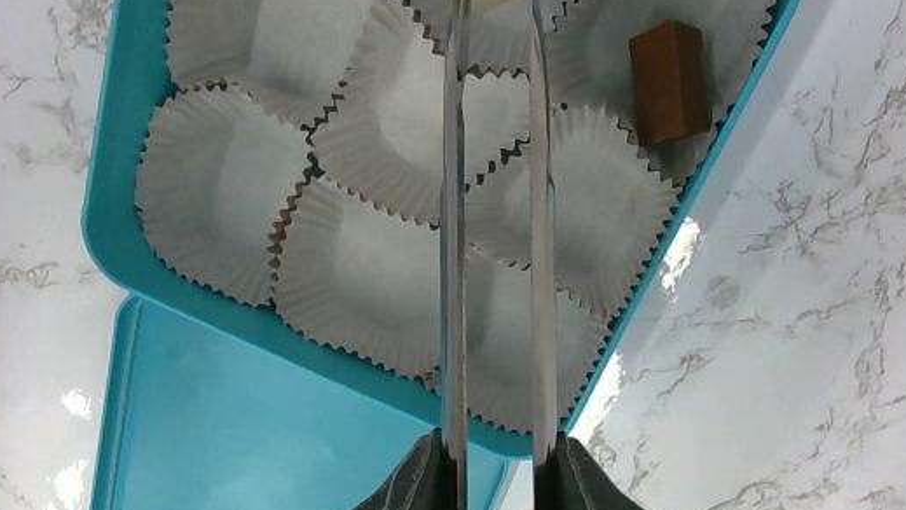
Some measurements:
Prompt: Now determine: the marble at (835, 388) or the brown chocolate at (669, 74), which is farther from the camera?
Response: marble

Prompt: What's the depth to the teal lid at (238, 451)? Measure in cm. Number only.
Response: 32.9

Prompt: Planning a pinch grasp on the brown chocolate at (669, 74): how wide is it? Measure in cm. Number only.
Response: 2.2

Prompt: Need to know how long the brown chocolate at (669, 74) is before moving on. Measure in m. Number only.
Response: 0.036

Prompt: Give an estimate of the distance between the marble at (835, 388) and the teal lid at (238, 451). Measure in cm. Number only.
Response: 27.0

